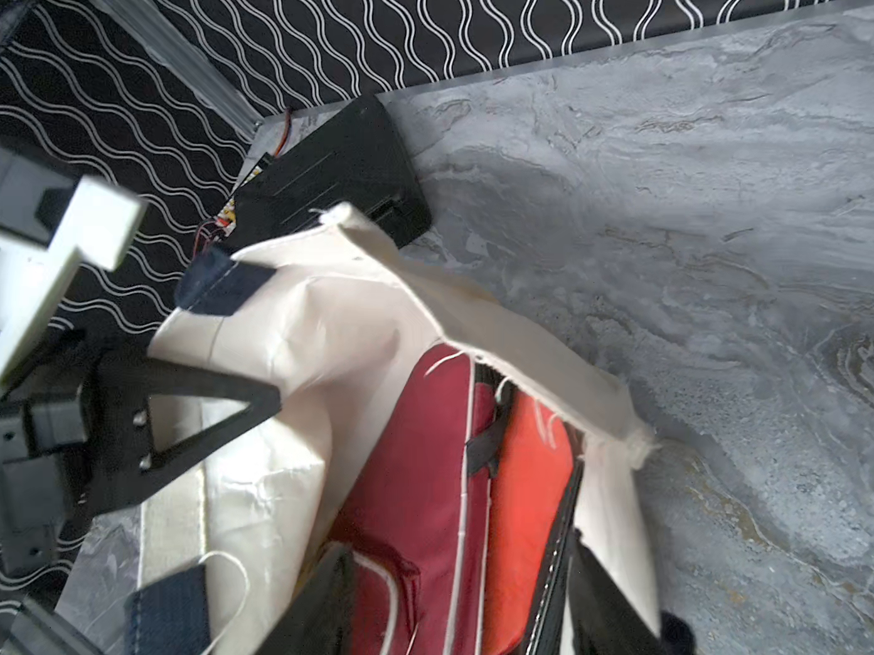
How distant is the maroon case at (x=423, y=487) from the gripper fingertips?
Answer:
203 millimetres.
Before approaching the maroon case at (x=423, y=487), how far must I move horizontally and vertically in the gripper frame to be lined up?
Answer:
33 millimetres to the left and 129 millimetres down.
